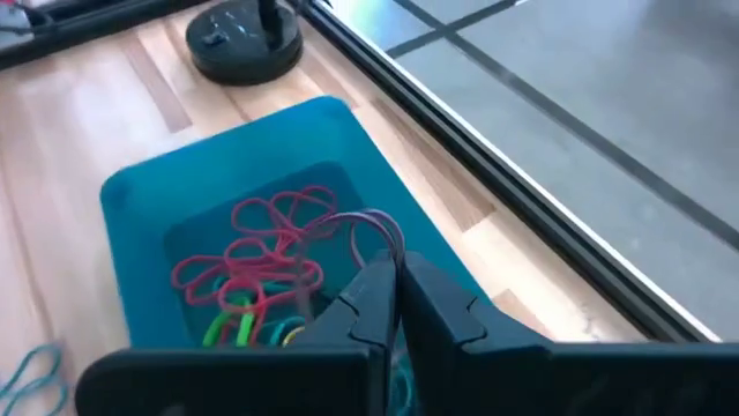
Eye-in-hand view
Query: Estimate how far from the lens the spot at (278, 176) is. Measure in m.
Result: 0.339 metres
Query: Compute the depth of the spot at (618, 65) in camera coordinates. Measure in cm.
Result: 181.7 centimetres
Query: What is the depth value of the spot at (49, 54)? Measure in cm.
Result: 43.8 centimetres
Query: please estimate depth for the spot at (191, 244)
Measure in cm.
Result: 30.4 centimetres
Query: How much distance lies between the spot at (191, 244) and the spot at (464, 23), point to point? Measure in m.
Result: 2.078 metres
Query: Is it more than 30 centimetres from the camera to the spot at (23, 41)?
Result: Yes
